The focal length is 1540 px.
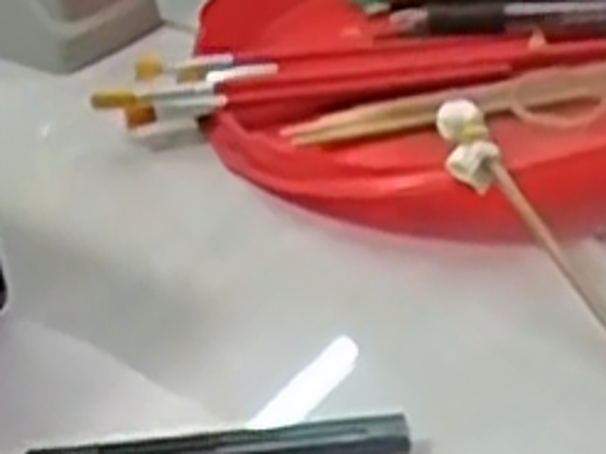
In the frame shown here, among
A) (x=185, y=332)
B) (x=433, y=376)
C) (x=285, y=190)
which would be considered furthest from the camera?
(x=285, y=190)

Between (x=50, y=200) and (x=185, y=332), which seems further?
(x=50, y=200)

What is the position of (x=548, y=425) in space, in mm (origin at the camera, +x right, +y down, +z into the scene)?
(80, 65, 502)

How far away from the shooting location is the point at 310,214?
61.9cm

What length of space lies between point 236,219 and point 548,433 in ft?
0.590

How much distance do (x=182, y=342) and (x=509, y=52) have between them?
223mm

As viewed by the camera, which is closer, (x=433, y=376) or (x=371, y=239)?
(x=433, y=376)

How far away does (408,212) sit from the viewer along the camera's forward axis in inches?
23.57

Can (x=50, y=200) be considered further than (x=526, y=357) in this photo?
Yes

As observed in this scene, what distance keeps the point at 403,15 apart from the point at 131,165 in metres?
0.148

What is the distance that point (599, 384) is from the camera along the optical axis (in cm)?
51.3

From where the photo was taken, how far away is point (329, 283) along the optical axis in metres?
0.577

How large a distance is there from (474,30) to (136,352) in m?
0.240

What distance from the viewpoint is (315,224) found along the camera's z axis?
613 millimetres

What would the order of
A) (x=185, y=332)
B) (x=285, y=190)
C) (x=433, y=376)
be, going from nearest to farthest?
(x=433, y=376)
(x=185, y=332)
(x=285, y=190)

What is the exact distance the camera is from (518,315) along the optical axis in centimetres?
54.8

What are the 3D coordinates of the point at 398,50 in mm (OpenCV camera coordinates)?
(43, -80, 694)

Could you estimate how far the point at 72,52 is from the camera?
757 millimetres

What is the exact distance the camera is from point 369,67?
2.259ft

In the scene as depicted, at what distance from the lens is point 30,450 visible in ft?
1.648

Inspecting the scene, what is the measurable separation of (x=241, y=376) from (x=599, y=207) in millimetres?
164

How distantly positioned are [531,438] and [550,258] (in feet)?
0.270

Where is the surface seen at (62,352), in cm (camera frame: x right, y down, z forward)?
(-8.6, 4.5, 55.5)
